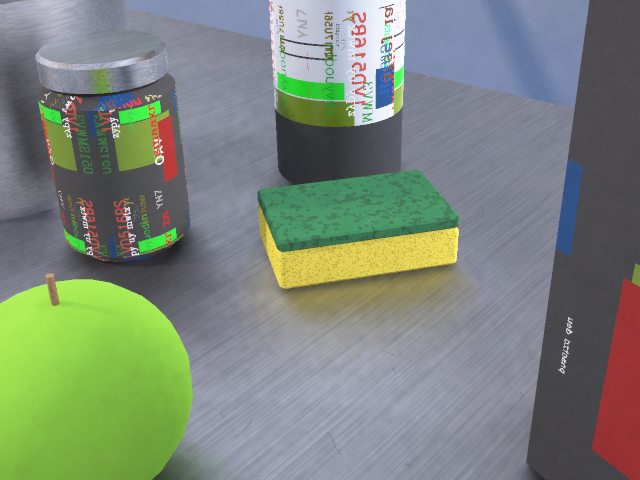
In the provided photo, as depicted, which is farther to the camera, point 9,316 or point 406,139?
point 406,139

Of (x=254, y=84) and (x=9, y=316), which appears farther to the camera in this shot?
(x=254, y=84)

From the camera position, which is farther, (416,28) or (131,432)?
(416,28)

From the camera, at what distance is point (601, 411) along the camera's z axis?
24.5cm

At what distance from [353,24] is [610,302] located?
247 mm

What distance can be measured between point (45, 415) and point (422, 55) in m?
0.68

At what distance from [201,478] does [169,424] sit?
39 mm

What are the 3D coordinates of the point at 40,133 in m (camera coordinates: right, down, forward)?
(-0.151, -0.058, 0.444)

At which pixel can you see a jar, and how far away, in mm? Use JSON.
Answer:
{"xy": [114, 143], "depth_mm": 375}

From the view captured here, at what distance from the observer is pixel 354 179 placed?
42.7 centimetres

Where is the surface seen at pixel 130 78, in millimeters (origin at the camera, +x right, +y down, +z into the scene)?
(-85, -72, 368)

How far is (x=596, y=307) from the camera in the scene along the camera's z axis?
235 mm

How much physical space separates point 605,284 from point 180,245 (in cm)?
24.8

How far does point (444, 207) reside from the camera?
39.8 centimetres

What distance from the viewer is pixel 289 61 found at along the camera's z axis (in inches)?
17.70

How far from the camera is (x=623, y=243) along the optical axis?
220 millimetres

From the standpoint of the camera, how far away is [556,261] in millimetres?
244

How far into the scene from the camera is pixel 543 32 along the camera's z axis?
2.443ft
